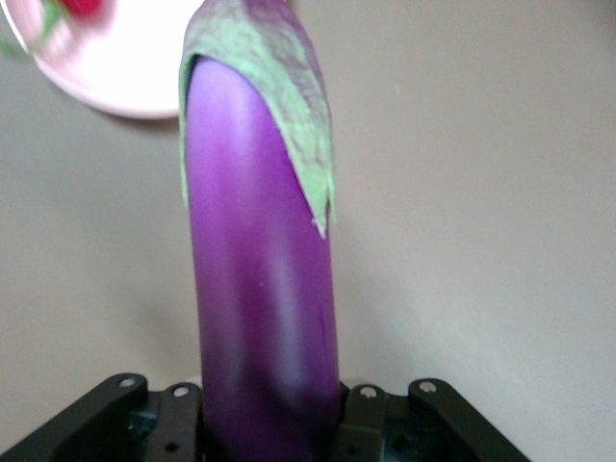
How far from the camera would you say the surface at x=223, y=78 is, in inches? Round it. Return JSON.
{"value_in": 3}
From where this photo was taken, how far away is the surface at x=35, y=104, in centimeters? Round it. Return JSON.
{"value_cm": 28}
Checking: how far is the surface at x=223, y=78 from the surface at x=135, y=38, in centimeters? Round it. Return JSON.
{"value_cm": 25}
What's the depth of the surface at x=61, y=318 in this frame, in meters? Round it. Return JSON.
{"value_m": 0.29}
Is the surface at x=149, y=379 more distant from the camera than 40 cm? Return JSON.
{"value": false}
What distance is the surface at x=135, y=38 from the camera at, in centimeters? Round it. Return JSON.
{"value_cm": 28}
